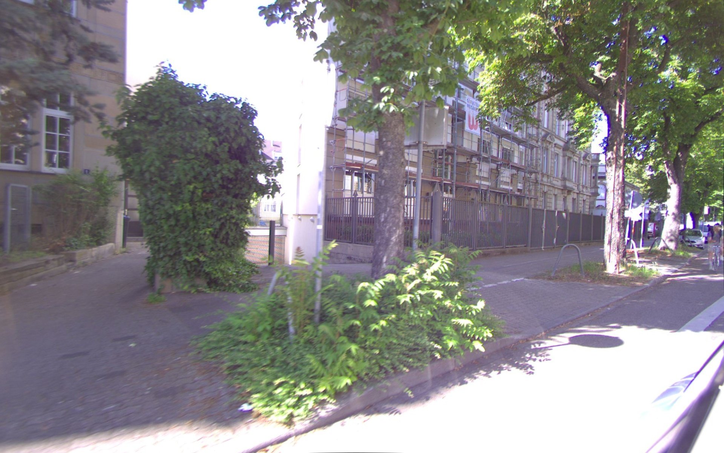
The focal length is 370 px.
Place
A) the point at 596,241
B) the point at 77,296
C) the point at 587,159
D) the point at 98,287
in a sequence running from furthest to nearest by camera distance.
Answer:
the point at 587,159
the point at 596,241
the point at 98,287
the point at 77,296

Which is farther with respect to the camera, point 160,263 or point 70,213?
point 70,213

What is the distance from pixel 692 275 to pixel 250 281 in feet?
44.8

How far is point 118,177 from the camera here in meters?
5.82

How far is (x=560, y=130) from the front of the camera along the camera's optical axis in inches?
1442

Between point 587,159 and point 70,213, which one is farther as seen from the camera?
point 587,159

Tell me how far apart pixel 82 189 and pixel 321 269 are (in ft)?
20.2

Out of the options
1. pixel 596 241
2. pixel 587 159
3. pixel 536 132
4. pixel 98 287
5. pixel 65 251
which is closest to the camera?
pixel 98 287

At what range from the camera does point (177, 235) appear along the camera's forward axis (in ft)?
19.1

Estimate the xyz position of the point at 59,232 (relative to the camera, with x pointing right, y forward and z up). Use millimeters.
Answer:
(-6801, 8537, -221)

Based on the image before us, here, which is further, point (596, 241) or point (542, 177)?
point (542, 177)

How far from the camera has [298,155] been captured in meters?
24.1

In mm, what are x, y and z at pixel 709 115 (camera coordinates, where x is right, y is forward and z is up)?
(15886, 16874, 4613)

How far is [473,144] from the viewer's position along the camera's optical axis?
23816 mm

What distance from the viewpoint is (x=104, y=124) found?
603cm

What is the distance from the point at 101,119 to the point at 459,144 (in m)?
18.6

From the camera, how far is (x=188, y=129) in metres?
5.53

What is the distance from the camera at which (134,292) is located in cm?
613

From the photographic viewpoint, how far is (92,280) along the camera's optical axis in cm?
692

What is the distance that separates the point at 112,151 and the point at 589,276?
36.1 ft

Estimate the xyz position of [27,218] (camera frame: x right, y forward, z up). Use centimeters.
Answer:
(-822, 935, 10)

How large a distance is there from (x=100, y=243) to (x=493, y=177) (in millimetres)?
23872

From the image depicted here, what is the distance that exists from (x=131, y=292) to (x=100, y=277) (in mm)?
1713
